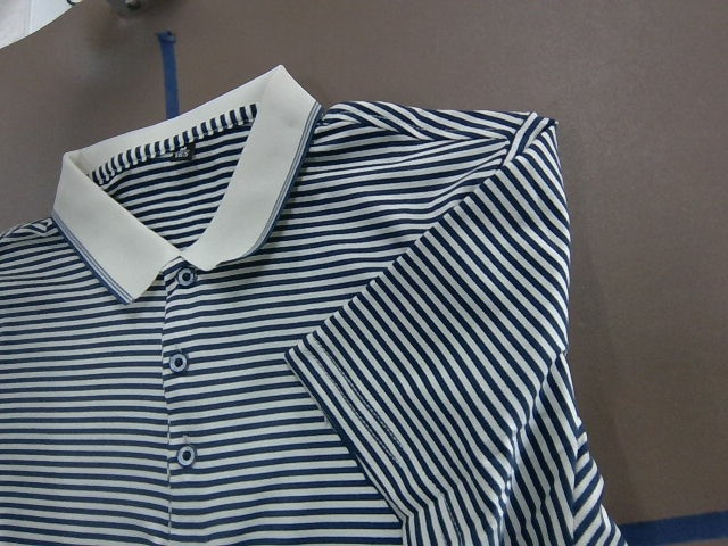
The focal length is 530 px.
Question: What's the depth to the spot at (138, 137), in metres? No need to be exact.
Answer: 0.34 metres

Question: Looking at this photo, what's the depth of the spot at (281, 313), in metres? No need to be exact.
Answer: 0.29 metres

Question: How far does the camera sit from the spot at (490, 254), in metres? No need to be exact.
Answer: 0.25 metres

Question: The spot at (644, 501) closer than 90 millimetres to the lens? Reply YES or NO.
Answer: NO

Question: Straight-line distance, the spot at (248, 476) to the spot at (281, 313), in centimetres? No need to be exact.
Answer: 8 centimetres

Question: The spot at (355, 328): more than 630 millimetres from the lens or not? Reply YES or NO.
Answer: NO

